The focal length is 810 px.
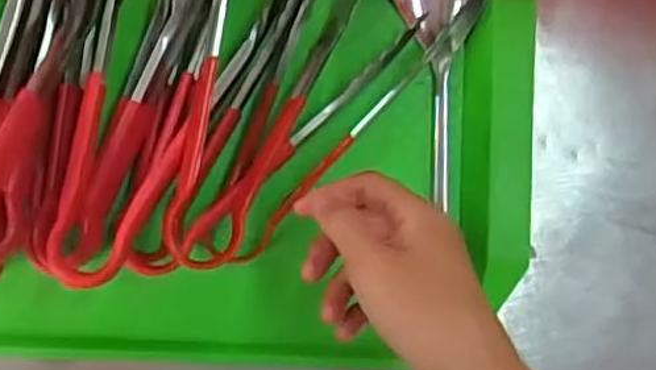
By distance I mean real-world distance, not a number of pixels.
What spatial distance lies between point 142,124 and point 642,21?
0.330 metres

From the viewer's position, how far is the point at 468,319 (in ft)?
1.210

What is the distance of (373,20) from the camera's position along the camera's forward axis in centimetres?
51.1

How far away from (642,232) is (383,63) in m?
0.206

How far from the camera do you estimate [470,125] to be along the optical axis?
0.507 meters

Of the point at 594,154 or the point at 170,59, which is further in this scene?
the point at 594,154

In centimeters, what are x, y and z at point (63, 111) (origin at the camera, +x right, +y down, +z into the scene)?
(-15.6, -4.4, 47.5)

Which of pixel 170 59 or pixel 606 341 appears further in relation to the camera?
pixel 606 341

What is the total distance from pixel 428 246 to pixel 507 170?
5.03 inches

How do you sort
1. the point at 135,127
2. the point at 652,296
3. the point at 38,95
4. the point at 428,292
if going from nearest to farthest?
the point at 428,292 → the point at 38,95 → the point at 135,127 → the point at 652,296

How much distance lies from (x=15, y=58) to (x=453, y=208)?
275 millimetres

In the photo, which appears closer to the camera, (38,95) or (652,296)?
(38,95)

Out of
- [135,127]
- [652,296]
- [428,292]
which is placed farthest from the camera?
[652,296]

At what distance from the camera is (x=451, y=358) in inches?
14.14

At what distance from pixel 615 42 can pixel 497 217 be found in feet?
0.503

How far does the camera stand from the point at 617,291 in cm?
54.3

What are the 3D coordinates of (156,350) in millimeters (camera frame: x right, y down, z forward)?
(-110, 106, 518)

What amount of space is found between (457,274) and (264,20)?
198 millimetres

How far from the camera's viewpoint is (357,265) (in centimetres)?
38.7

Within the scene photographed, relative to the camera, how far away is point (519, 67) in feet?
1.631

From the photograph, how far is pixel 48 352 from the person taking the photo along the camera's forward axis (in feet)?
1.664

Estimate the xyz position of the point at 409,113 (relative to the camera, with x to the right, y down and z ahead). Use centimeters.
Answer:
(5.2, -4.6, 52.3)

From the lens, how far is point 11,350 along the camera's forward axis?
49.9 centimetres
